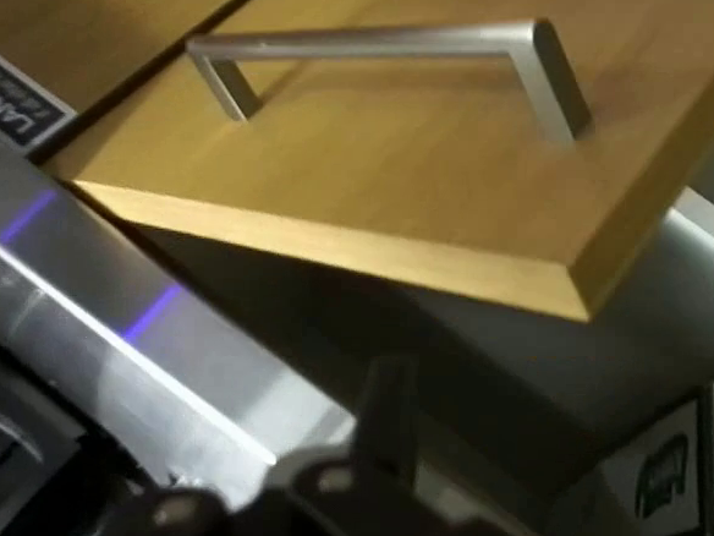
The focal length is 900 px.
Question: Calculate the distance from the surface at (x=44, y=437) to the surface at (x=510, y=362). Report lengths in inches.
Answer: 13.5

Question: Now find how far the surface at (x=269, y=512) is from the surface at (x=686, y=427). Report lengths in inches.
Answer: 17.2

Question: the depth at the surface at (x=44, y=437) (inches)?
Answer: 23.1

